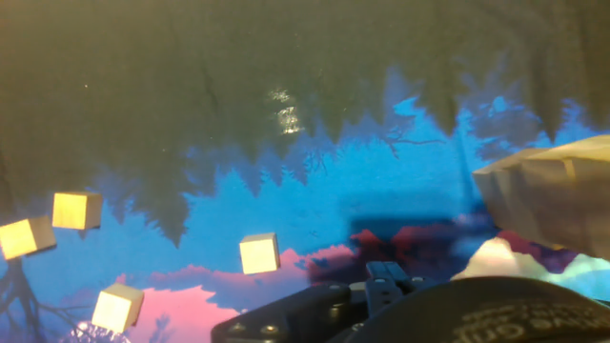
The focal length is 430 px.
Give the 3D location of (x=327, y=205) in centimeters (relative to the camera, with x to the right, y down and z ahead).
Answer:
(1.6, 3.1, 41.6)

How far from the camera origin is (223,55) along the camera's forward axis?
41.3cm

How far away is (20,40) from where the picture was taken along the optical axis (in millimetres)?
412

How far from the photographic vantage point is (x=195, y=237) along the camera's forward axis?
41.6cm

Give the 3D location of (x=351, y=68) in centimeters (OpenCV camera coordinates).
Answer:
(3.9, -10.1, 41.4)

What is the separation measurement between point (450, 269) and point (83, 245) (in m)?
0.354

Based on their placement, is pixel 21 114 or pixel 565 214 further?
pixel 21 114

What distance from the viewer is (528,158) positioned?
0.293 metres

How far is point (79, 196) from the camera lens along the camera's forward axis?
0.386 meters

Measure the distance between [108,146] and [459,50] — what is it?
1.144 feet

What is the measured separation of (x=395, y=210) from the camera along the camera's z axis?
1.366 feet

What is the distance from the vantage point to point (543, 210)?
0.951ft

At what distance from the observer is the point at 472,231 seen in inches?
16.37

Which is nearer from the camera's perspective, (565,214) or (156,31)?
(565,214)

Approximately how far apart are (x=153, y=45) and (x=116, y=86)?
0.053 meters

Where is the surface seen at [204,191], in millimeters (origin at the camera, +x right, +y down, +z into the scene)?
(-103, 17, 415)

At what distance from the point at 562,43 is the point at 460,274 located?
242mm

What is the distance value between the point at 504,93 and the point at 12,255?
477 millimetres

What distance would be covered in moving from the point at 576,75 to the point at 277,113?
0.288 metres

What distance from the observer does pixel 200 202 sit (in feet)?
1.363

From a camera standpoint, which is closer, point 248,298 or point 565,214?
point 565,214
